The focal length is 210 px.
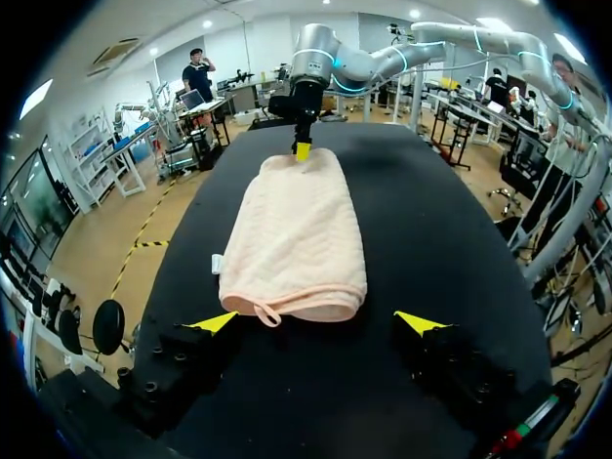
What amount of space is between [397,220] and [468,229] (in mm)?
154

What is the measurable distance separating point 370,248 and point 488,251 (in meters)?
0.240

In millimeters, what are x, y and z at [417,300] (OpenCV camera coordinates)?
(147, 93, 235)

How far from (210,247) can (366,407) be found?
0.327m

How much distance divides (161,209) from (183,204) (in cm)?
29.4

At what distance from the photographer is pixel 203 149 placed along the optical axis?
6.521ft

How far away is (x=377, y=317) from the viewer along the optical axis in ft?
0.742

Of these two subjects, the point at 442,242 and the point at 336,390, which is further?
the point at 442,242

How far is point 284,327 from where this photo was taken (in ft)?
0.748

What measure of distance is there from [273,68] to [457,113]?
321.1 cm

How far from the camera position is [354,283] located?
215mm

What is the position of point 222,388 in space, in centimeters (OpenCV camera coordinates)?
(-10.0, 18.2, 17.3)

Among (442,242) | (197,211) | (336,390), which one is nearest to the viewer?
(336,390)

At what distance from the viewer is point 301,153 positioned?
0.385m

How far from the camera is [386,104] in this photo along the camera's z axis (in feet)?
11.998

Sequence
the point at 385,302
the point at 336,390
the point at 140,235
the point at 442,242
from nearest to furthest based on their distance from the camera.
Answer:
the point at 336,390 < the point at 385,302 < the point at 442,242 < the point at 140,235

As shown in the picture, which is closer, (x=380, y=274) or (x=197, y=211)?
(x=380, y=274)

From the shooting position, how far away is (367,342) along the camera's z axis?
0.677 ft

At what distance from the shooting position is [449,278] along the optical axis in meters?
0.248

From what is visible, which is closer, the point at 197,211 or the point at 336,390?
the point at 336,390

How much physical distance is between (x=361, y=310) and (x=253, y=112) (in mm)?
3284

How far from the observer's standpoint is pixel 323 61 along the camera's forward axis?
1.115 ft

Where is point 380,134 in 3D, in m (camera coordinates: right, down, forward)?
(0.249, -0.327, 0.621)
